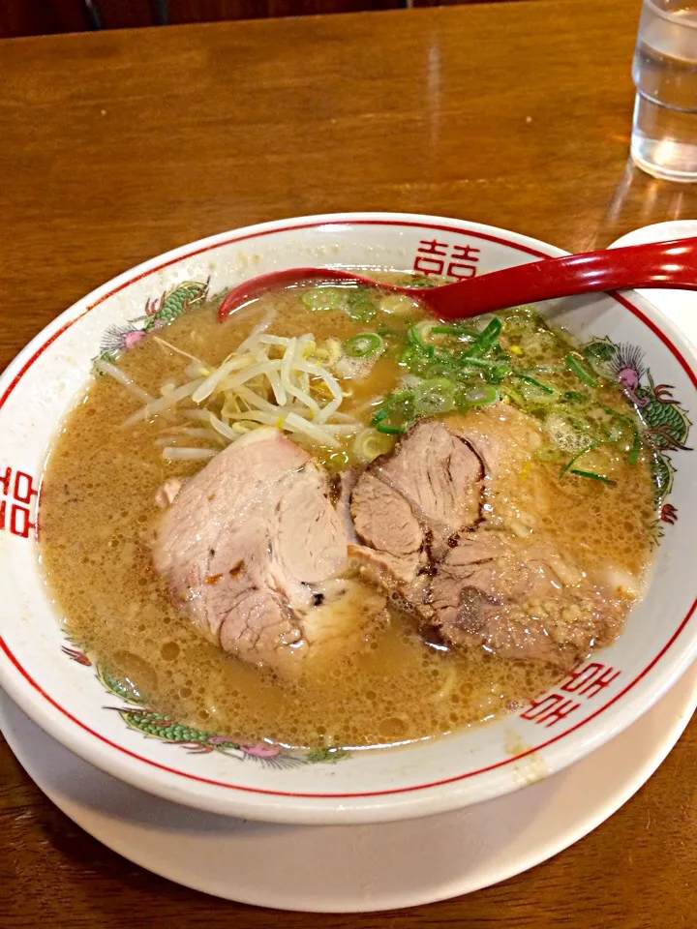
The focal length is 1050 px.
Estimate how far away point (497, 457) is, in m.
0.316
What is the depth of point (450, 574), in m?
0.290
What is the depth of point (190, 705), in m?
0.277
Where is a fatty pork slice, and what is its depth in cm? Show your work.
Location: (261, 551)
Edges: (228, 446), (294, 659)
Size in pixels = √((294 − 228)² + (659 − 446)²) = 223 px
True size ≈ 6.3 cm
Distance from the camera = focal length × true size ÷ size in pixels = 1050 × 6.3 ÷ 223 = 29.7 cm
